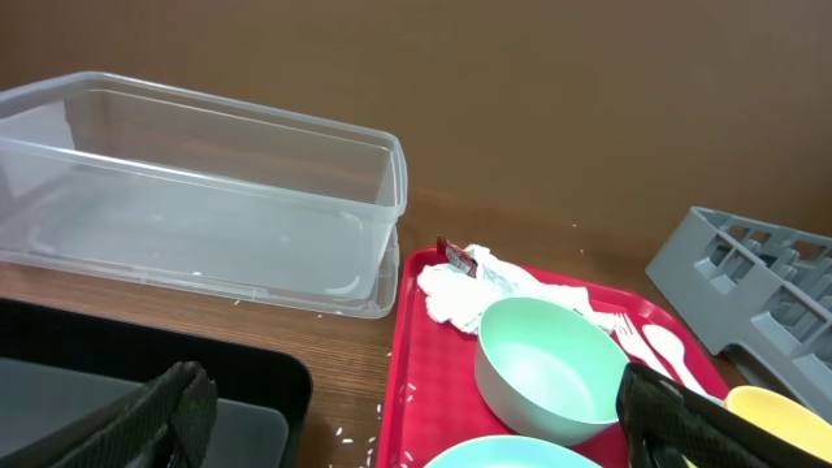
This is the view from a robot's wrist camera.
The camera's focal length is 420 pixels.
Determine whether the black tray at (x=79, y=358) is positioned to the right of the gripper in the frame.
(A) Yes
(B) No
(B)
I need the approach-axis distance from the fingertips to the black tray at (x=79, y=358).
(A) 5 inches
(B) 2 inches
(A)
How deep is the red tray at (x=437, y=414) relative to the fingertips, in the gripper's pointing direction?
(A) 4 inches
(B) 2 inches
(C) 5 inches
(D) 3 inches
(C)
Need to align with the red tray at (x=437, y=414): what's my horizontal and vertical correction?
(A) 1 inch right, then 7 inches up
(B) 1 inch right, then 7 inches down
(B)
